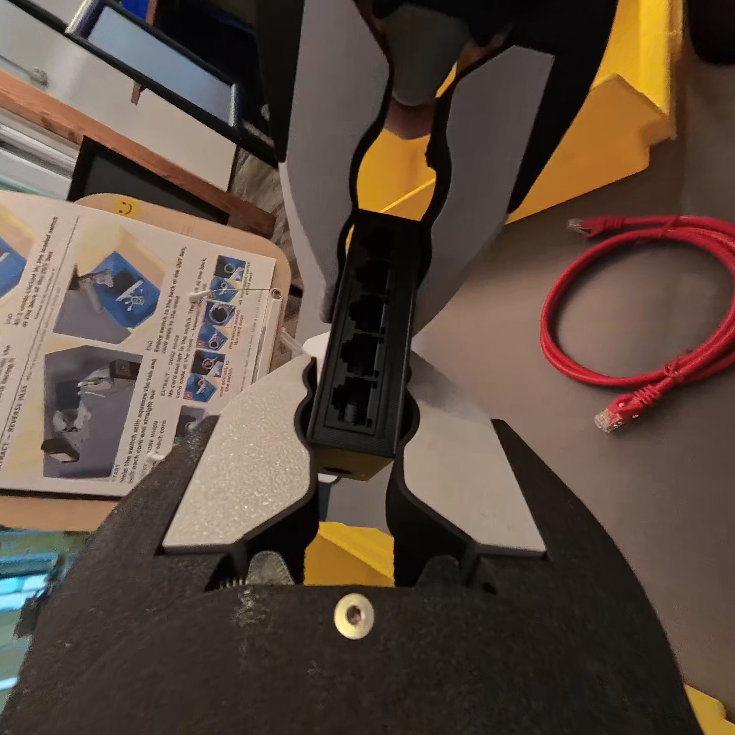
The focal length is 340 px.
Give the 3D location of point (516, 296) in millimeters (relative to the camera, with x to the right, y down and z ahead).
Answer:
(137, -65, 319)

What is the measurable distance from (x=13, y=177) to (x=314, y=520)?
4.56 meters

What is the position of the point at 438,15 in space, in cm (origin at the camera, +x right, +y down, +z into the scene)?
(2.2, -10.9, 10.9)

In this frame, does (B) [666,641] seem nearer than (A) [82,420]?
Yes

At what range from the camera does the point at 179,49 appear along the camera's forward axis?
81.2cm

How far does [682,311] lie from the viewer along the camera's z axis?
0.23m

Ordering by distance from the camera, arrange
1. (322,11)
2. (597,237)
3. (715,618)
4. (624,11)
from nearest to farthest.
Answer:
1. (322,11)
2. (715,618)
3. (597,237)
4. (624,11)

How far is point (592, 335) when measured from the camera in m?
0.26

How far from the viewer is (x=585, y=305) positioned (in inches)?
10.69

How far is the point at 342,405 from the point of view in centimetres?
9.3

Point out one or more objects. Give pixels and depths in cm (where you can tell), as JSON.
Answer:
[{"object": "black switch", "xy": [366, 355], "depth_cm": 10.1}, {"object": "grey counter", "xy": [610, 521]}, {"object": "yellow bin", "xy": [602, 128], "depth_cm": 23.0}, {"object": "instruction sheet", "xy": [109, 346], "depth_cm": 33.6}, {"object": "coiled red cord", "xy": [654, 307]}]

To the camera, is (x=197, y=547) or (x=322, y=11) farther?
(x=322, y=11)

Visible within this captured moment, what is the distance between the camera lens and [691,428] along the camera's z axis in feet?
0.68

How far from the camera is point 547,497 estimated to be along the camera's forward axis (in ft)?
0.24

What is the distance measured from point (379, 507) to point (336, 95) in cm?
36.4

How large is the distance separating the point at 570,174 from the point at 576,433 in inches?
7.86

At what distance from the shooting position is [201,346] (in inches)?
14.39

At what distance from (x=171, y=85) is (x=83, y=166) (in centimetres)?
25.1
